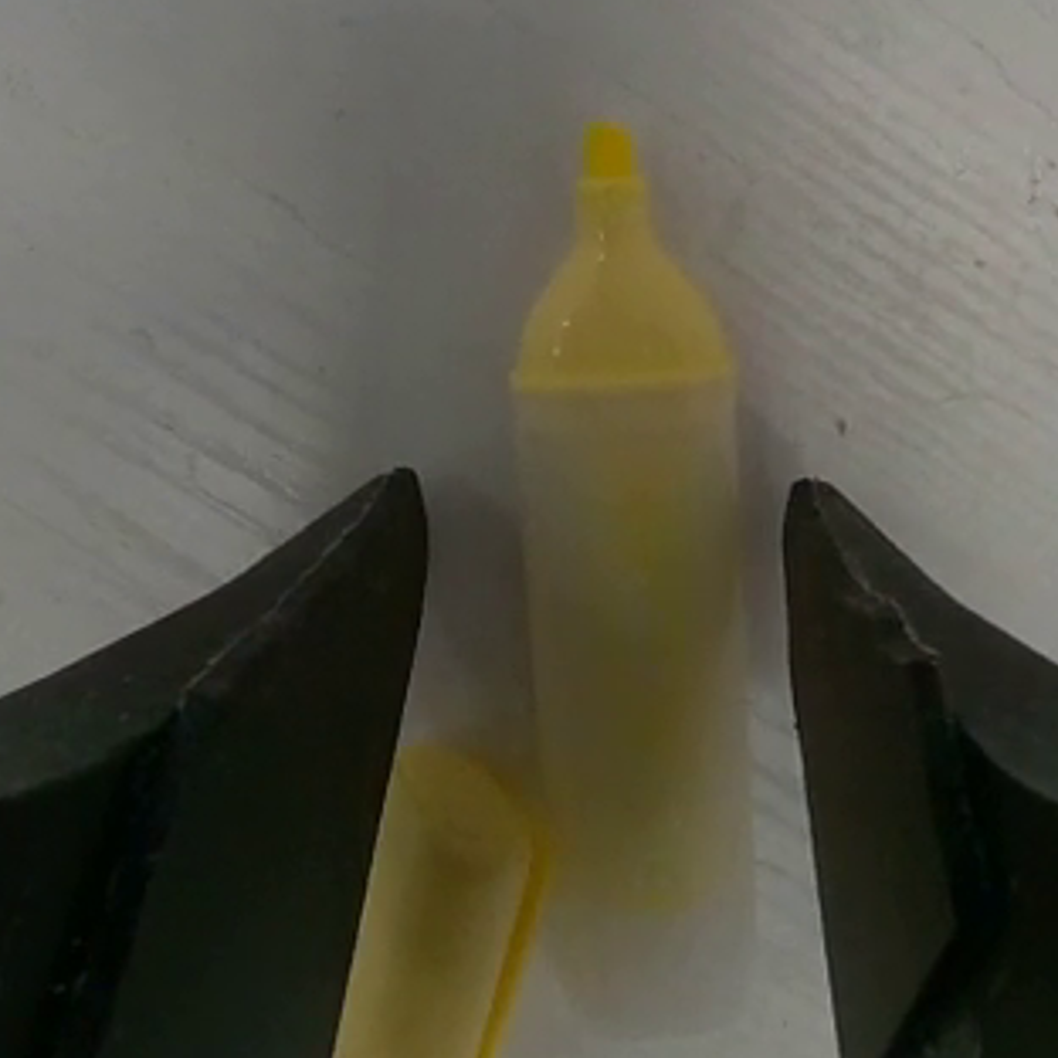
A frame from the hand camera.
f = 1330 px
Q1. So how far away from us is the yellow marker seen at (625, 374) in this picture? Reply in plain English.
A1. Somewhere near 13.6 cm.

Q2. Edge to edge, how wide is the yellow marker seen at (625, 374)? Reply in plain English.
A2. I'd put it at 2.3 cm.

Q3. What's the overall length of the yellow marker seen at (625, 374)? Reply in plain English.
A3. Probably 10.6 cm.

